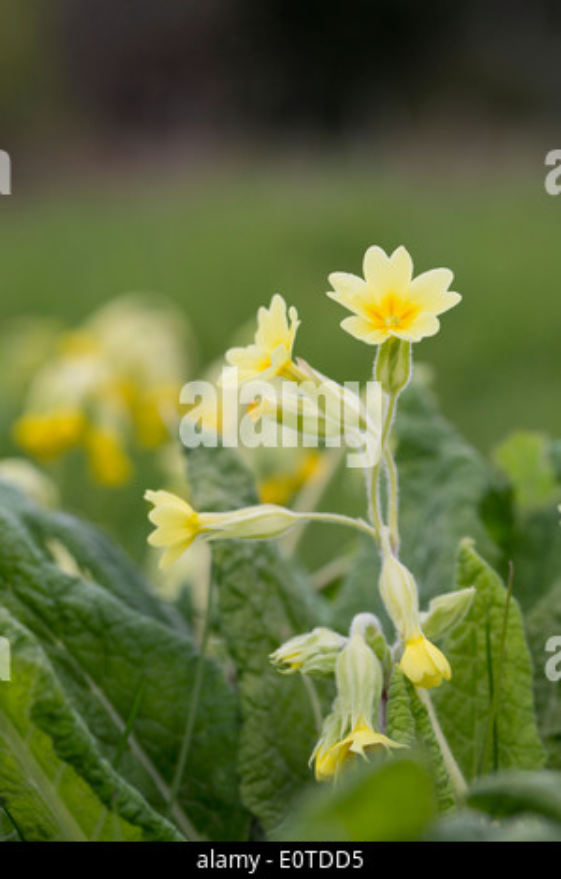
The green flower stem located at (193, 706) has a depth from the camera of 14 inches.
The longest measurement of the flower cluster located at (363, 644) is around 3 inches.
The longest visible dimension of the yellow flower bell located at (410, 621) is 1 inch.
